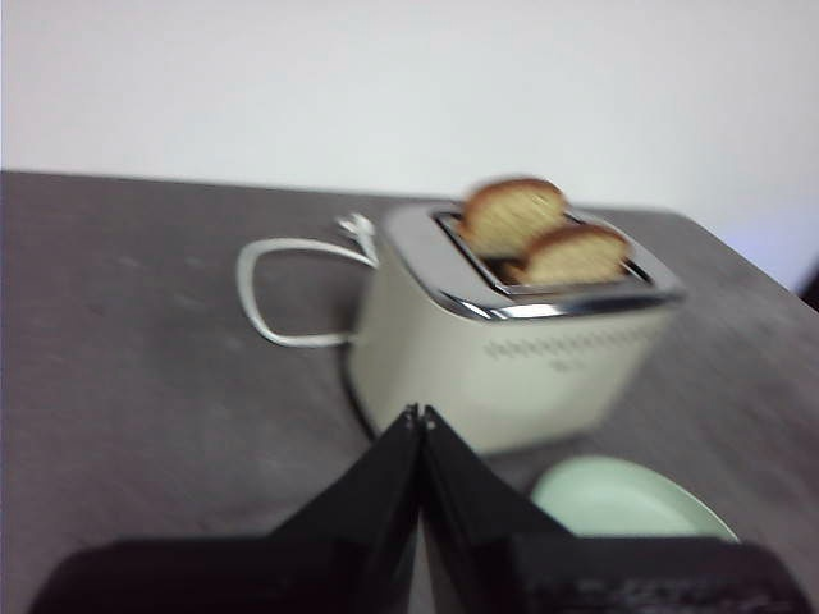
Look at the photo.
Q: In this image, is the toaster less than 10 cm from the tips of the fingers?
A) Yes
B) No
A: B
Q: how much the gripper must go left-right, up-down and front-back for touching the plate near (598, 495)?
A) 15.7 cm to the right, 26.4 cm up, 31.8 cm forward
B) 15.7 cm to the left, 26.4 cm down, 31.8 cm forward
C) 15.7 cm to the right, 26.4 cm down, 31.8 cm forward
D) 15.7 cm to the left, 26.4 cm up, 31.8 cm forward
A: C
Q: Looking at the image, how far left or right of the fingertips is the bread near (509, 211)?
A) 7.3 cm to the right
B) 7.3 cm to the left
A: A
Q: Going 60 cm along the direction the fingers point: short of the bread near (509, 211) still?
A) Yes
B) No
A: B
